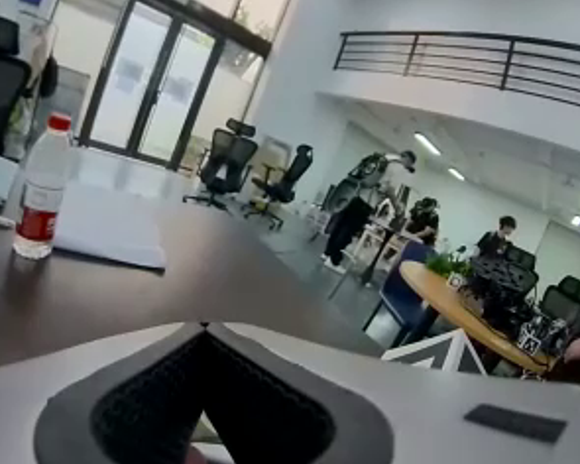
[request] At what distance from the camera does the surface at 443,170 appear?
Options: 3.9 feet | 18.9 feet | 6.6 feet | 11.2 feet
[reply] 18.9 feet
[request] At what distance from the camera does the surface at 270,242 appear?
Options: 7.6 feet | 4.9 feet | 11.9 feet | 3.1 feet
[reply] 11.9 feet
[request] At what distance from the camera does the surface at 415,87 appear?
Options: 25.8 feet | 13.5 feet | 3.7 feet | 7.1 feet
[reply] 13.5 feet
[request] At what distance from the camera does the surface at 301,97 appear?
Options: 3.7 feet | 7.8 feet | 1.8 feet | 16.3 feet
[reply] 16.3 feet
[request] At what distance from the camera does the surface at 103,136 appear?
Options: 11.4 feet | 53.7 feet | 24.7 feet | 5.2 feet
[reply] 11.4 feet
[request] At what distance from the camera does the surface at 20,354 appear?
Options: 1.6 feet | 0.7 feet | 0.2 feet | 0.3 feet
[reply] 0.7 feet
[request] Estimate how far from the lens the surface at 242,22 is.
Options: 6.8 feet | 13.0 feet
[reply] 13.0 feet
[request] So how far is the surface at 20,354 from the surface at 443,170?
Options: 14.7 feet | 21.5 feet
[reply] 21.5 feet
